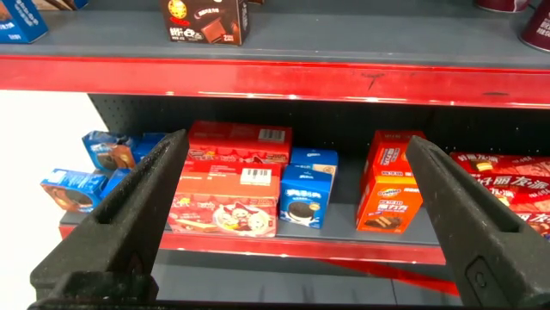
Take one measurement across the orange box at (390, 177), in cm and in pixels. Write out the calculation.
Physical size ~ 22.4 cm
Opposite edges: (388, 231), (393, 131)
Size in pixels = sqrt((393 - 388)**2 + (231 - 131)**2) = 100 px
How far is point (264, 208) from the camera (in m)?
0.539
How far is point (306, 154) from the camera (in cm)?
61.4
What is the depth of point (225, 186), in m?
0.531
